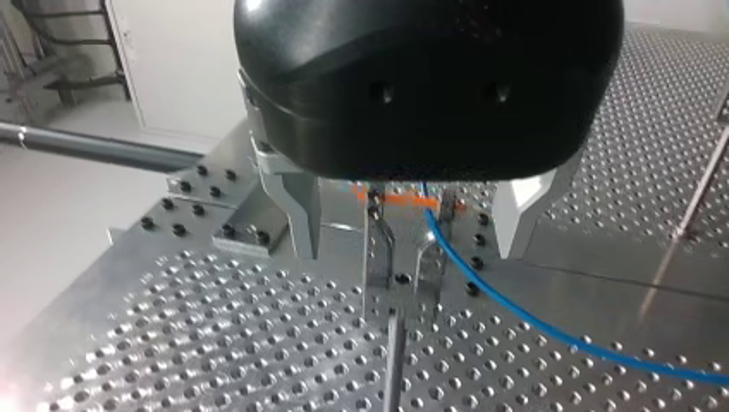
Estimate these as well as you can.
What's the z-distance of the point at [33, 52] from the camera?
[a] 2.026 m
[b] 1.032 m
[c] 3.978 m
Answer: a
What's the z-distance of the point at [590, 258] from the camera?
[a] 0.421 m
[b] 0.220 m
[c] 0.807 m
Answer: a
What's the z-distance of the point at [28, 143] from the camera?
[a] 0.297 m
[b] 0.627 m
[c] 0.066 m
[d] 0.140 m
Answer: b
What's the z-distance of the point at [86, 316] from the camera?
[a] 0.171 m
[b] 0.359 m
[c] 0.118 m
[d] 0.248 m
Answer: b
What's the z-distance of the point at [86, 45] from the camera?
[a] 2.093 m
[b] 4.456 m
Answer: a
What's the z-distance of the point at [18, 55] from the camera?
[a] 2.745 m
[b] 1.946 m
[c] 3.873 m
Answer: b
